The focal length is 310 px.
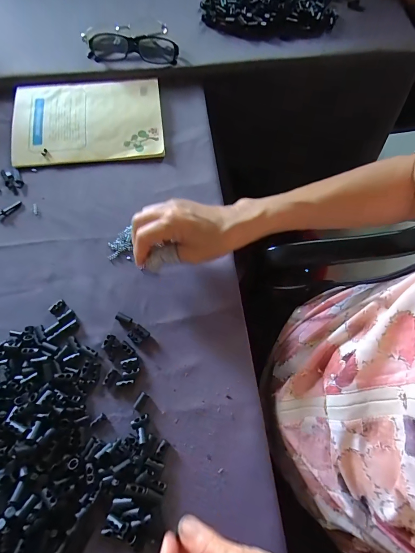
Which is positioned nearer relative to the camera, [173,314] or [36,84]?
[173,314]

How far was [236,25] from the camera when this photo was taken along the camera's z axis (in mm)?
509

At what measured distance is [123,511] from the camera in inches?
11.11

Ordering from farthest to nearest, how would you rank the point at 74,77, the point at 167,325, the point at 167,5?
the point at 167,5 > the point at 74,77 > the point at 167,325

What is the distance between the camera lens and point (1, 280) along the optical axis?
0.374 meters

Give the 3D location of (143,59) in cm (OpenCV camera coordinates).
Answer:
(-9.8, -33.2, 47.5)

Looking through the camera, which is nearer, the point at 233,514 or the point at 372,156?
the point at 233,514

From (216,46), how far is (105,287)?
0.436m

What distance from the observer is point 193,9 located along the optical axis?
53.6 centimetres

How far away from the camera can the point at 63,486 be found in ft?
0.934

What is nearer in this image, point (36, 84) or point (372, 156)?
point (36, 84)

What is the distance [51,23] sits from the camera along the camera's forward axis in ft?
1.696

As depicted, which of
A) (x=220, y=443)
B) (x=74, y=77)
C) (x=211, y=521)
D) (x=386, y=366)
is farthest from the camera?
(x=74, y=77)

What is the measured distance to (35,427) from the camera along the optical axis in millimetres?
292

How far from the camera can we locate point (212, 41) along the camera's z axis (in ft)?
1.701

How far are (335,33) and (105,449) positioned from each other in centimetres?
68.4

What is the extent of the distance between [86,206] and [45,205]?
5.3 cm

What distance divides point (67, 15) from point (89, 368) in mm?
581

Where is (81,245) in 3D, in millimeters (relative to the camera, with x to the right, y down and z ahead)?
(-159, -39, 390)

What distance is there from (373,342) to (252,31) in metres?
0.525

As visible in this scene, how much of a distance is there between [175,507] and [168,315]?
0.185 metres

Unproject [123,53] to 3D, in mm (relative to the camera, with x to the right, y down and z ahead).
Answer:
(-129, -344, 478)

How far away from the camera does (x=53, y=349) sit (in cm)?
33.8
